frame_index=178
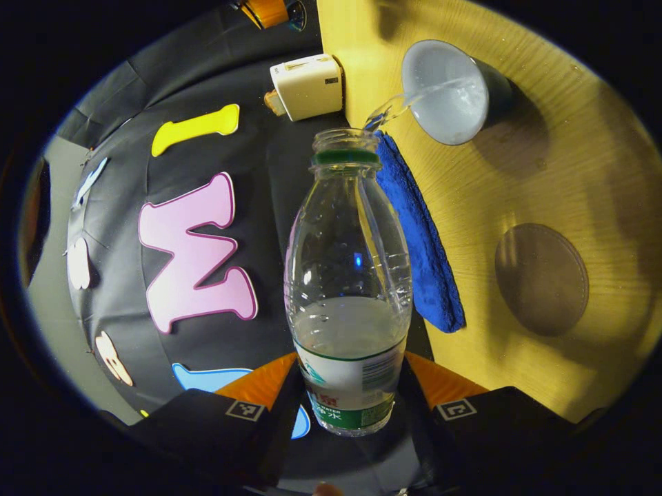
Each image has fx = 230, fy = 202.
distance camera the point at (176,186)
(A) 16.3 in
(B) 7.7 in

A

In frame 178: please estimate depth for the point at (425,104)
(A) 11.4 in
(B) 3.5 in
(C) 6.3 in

B

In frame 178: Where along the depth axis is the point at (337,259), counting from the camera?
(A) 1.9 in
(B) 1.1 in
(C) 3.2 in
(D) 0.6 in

C

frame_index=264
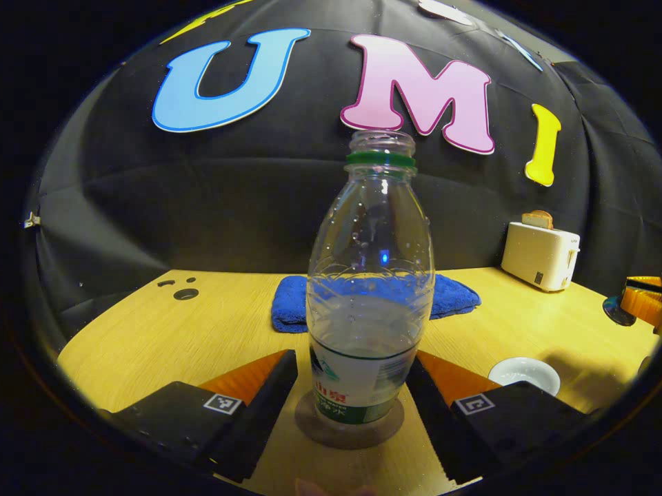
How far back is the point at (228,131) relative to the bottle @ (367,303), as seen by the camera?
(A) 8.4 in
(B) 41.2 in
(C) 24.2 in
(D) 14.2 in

A

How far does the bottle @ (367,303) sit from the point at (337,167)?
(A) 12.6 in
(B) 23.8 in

A

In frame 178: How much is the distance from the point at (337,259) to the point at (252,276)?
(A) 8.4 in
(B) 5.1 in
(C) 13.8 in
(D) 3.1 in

C

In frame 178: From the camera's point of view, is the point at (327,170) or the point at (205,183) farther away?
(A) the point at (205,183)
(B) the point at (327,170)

A

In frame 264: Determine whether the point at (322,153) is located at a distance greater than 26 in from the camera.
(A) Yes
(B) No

B

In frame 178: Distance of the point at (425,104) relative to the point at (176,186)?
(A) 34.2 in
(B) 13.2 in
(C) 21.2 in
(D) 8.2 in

C

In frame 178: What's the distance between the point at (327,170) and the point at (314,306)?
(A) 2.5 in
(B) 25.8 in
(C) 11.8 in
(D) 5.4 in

A

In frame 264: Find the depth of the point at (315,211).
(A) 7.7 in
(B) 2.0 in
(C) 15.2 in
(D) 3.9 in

C

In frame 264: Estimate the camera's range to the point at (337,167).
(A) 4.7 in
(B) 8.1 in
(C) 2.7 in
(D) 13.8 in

D

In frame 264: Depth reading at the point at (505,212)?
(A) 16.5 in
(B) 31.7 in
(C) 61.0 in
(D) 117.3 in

A

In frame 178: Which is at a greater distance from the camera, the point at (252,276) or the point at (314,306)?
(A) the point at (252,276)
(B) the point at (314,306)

A

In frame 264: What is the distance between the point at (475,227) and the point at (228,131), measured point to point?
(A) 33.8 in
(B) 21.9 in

B

